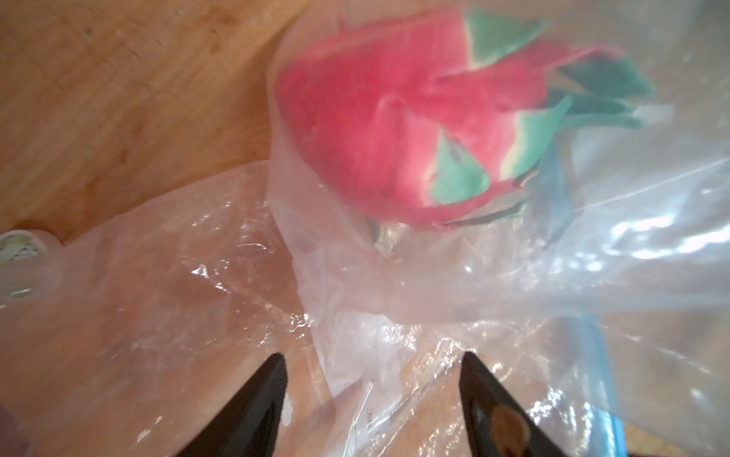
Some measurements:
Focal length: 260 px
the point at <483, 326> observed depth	172 millimeters
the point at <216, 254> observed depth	178 millimeters
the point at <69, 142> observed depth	181 millimeters
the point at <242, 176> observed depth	177 millimeters
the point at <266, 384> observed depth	78 millimeters
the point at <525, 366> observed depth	171 millimeters
